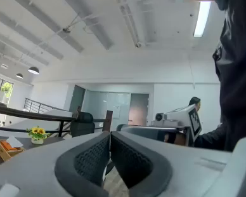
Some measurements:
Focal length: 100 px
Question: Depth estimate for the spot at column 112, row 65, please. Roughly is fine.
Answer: 10 feet

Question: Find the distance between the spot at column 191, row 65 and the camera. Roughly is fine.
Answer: 8 feet

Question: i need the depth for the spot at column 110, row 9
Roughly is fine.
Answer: 6 feet

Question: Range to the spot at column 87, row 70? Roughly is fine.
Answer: 12 feet

